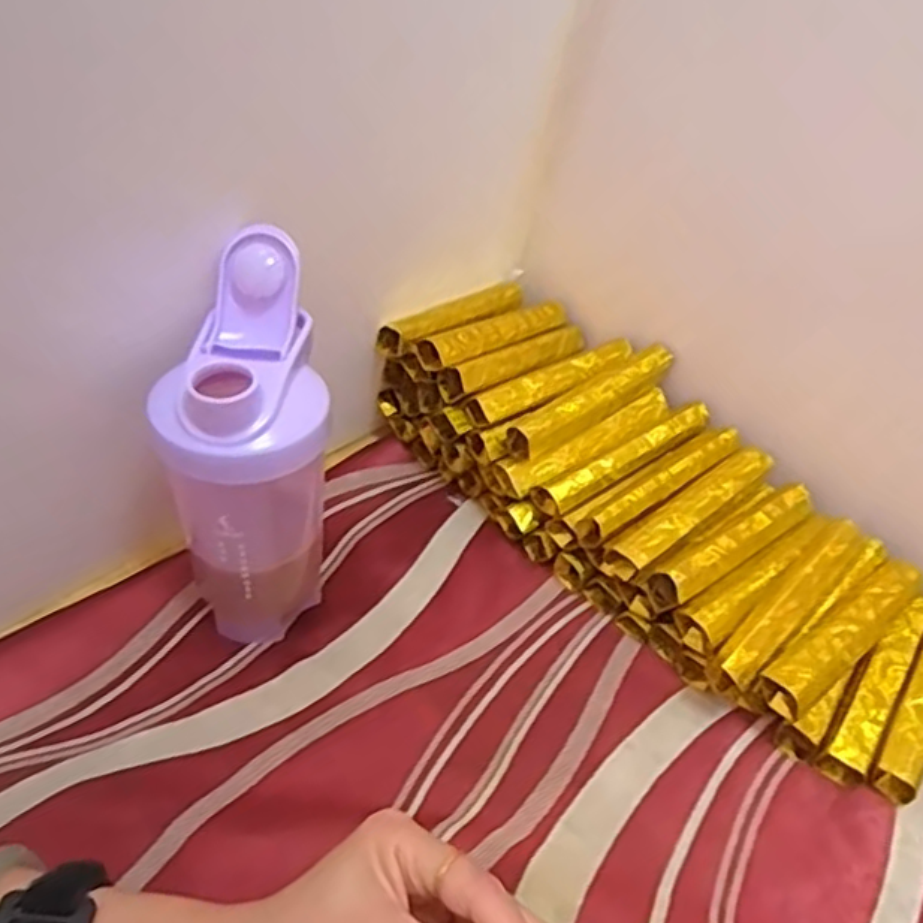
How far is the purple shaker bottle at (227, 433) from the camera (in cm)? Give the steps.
Opposite edges: (224, 250), (301, 614)
Physical span: about 20.0 cm
Span in pixels = sqrt((301 - 224)^2 + (614 - 250)^2) = 372 px
Focal length: about 840 px
Depth = focal length * physical span / span in pixels = 840 * 20.0 / 372 = 45.2 cm
